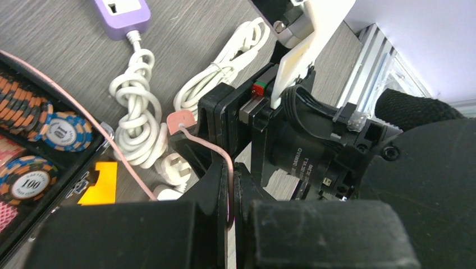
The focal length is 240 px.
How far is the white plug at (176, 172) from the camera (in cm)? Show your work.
Physical size ≈ 3.6 cm
Endpoints: (165, 158), (185, 183)
Size in pixels = √((185 - 165)² + (183 - 158)²) = 32 px
Distance from the camera = focal length × physical size / size in pixels = 240 × 3.6 / 32 = 27.0 cm
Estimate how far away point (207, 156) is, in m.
0.193
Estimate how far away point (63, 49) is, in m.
0.256
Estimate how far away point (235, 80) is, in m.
0.351
